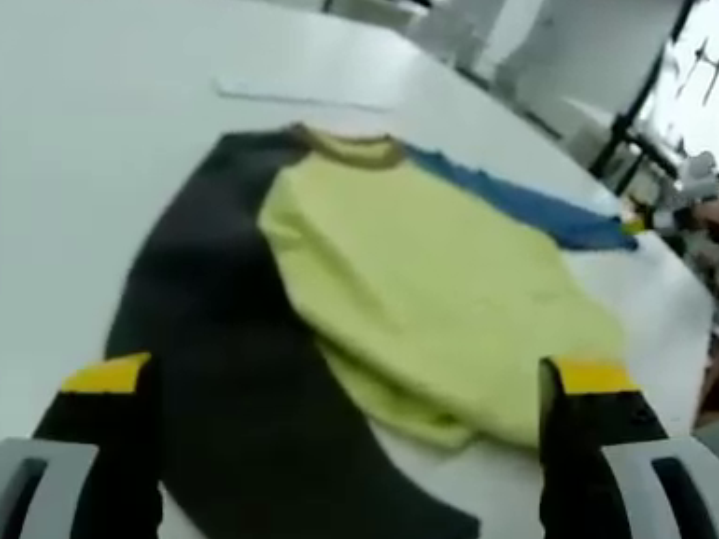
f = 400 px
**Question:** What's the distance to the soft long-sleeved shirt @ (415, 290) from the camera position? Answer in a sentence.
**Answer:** Seen from the camera, the soft long-sleeved shirt @ (415, 290) lies at a depth of 27.7 centimetres.

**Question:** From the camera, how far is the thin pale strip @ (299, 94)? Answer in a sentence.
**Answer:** The distance between the lens and the thin pale strip @ (299, 94) is 46.3 centimetres.

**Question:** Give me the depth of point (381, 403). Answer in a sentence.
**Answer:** The estimated depth of point (381, 403) from the camera is 20.6 centimetres.

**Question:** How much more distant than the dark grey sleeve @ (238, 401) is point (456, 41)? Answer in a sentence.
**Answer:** Subtracting the depth of the dark grey sleeve @ (238, 401) from that of point (456, 41) gives 221.6 centimetres.

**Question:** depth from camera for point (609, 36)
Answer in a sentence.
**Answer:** Point (609, 36) appears at a camera distance of 326.5 centimetres.

